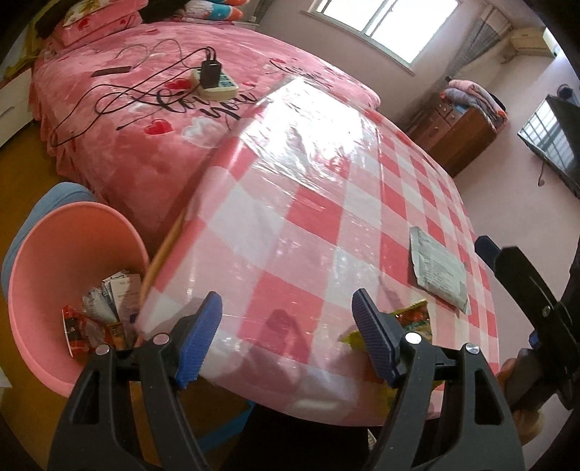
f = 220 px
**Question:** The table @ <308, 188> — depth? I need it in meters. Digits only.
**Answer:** 0.236

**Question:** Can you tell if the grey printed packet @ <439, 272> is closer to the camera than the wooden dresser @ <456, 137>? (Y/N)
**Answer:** Y.

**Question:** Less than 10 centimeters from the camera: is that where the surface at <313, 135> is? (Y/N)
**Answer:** N.

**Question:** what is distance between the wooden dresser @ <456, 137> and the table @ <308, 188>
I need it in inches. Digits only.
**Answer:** 63.2

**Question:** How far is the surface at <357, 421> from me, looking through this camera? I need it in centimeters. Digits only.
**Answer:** 13.1

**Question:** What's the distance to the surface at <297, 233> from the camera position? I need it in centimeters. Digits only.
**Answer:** 19.9

